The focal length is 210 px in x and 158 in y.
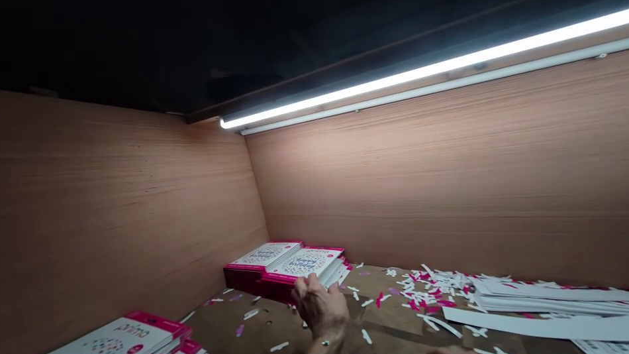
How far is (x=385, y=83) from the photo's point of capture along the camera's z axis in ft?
1.112

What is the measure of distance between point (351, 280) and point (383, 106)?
0.586 metres

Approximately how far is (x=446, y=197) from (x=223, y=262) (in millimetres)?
620

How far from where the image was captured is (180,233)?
0.498 meters

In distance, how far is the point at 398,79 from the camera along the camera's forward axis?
12.95 inches

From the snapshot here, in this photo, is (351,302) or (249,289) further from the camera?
(249,289)

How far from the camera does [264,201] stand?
0.718 meters

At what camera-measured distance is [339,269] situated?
1.893 ft

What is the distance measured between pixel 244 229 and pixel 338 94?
563 mm

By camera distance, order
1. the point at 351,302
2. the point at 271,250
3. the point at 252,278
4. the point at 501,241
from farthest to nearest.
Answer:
the point at 271,250 > the point at 252,278 > the point at 351,302 > the point at 501,241

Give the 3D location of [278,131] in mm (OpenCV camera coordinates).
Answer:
(-107, -181, 634)

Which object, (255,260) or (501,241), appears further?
(255,260)

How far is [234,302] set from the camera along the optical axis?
19.91 inches

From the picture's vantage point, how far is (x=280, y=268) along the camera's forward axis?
53.6cm

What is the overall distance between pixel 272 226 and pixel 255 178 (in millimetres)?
230

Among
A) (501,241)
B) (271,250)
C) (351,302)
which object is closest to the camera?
(501,241)

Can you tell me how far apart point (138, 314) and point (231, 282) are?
20.8 cm

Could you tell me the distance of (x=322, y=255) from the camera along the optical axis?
1.912 ft

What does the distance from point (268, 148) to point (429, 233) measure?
54.3 centimetres

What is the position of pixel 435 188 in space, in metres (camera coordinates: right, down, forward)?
(0.261, 0.033, 0.440)

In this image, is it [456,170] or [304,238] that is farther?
[304,238]

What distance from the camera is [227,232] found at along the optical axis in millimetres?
603

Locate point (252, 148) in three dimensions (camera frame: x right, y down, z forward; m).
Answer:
(-0.203, -0.124, 0.699)
